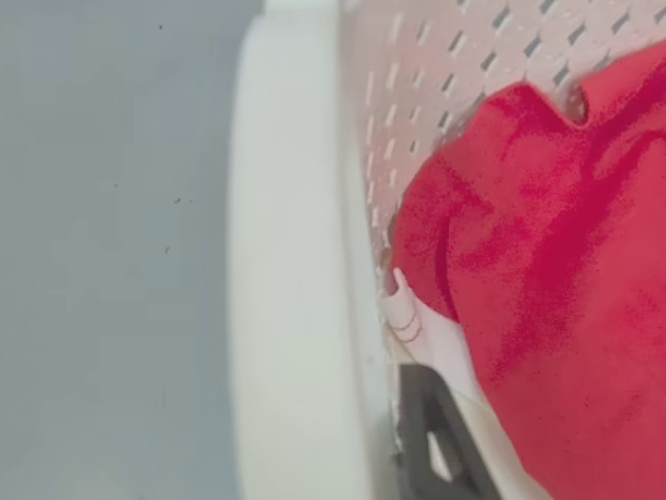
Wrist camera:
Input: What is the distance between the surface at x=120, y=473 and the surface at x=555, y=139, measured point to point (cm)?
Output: 15.6 cm
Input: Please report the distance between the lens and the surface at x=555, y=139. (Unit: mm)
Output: 185 mm
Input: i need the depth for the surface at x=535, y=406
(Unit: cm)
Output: 16.8 cm
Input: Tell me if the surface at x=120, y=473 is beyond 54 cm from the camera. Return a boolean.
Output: false
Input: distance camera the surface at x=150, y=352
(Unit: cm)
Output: 22.6 cm
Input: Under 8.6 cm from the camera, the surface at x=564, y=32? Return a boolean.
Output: false
